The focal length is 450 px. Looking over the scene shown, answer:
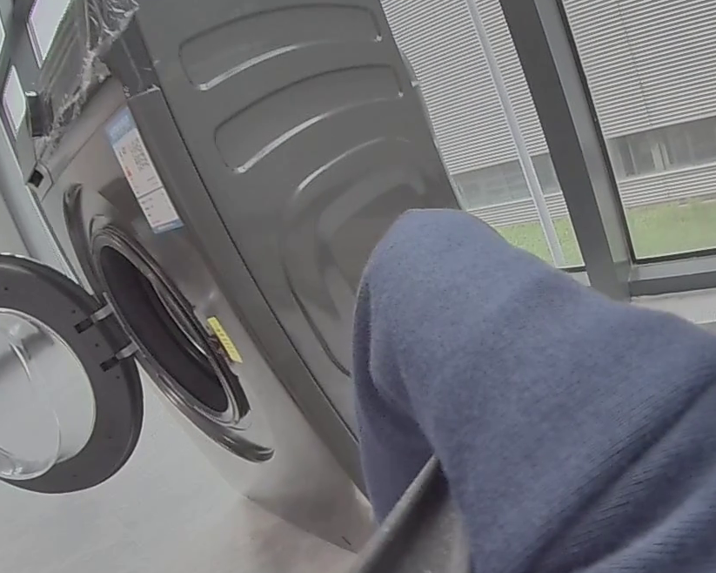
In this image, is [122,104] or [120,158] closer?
[122,104]

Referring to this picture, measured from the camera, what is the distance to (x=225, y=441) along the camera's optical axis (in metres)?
0.777

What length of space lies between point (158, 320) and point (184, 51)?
0.533 meters

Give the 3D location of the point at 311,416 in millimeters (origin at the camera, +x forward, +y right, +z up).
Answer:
(472, -49, -131)

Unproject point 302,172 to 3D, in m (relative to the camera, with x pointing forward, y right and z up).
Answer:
(0.472, -0.061, 0.116)

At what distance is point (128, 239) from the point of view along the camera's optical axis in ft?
1.796

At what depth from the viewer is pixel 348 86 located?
518 mm

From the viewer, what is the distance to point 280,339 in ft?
1.478

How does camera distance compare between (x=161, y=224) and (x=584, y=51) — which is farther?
(x=584, y=51)

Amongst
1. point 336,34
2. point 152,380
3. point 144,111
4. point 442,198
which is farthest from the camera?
point 152,380

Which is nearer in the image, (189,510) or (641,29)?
(641,29)

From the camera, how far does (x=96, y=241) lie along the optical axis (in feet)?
2.043

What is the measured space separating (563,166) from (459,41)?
0.377 m

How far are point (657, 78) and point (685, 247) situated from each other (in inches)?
16.20

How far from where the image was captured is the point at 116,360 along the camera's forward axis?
0.790 m

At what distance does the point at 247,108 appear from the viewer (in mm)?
425

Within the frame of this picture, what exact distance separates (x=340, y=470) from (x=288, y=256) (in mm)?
240

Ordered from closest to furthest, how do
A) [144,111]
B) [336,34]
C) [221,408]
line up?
[144,111]
[336,34]
[221,408]

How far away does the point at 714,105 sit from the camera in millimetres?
654

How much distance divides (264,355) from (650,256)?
921 mm

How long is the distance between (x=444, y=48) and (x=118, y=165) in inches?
30.43

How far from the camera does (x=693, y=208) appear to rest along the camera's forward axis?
79.7 centimetres

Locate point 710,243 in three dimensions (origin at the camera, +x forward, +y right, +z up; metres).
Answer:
(0.815, 0.785, 0.069)
